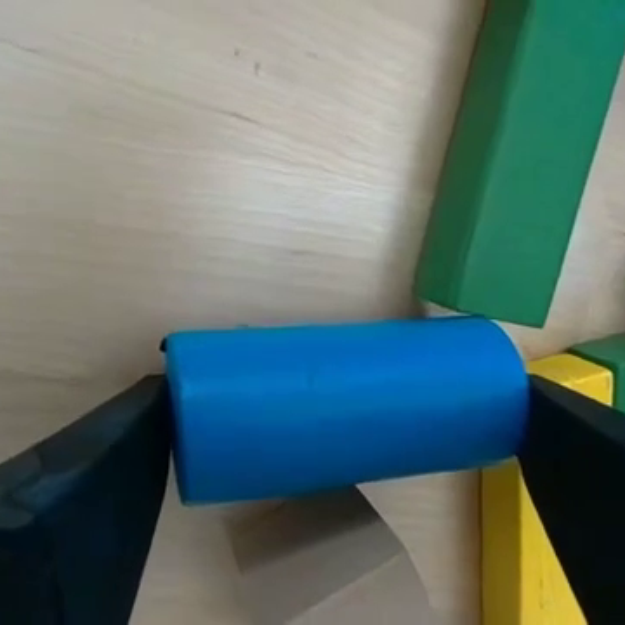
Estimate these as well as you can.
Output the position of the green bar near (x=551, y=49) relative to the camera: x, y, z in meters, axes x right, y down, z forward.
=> 0.047, -0.046, 0.100
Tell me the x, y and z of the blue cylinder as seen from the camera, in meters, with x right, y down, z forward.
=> 0.006, 0.016, 0.090
